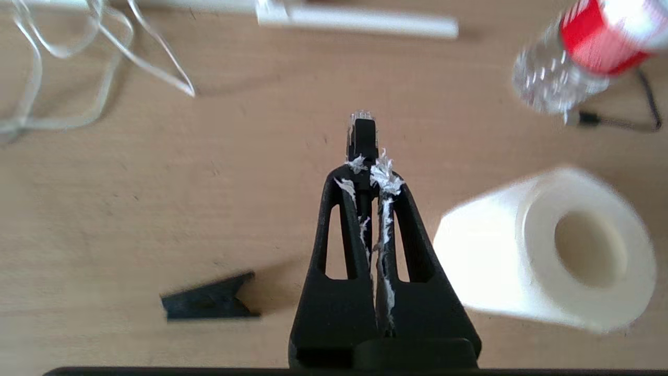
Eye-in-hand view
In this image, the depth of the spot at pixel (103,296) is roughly twenty-two centimetres.
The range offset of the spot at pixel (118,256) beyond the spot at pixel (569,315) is seven centimetres.
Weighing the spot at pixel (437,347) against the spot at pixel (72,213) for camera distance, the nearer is the spot at pixel (437,347).
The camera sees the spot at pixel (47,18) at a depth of twenty-five centimetres.
